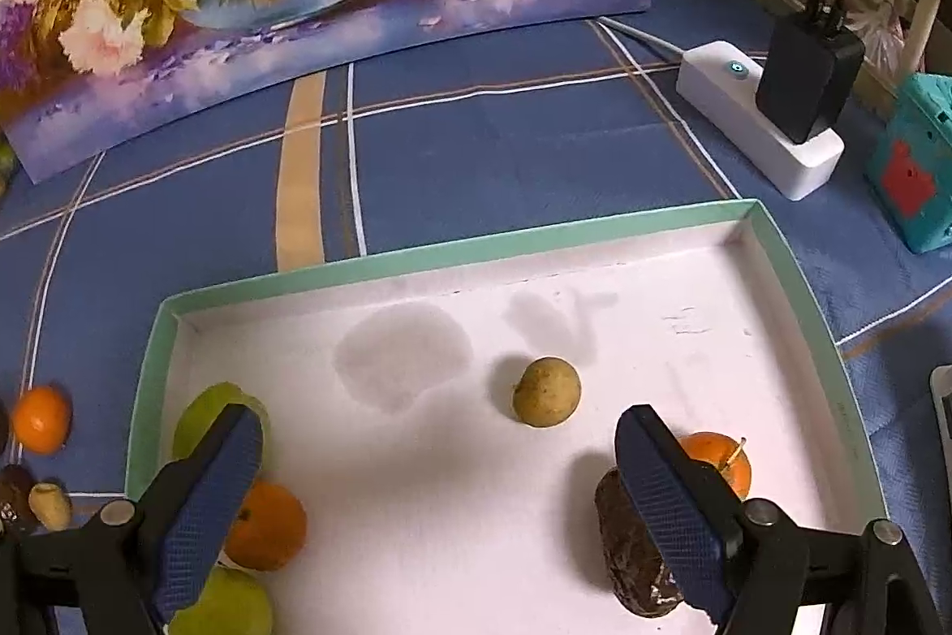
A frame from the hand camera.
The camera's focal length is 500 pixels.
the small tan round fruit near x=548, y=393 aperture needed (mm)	24
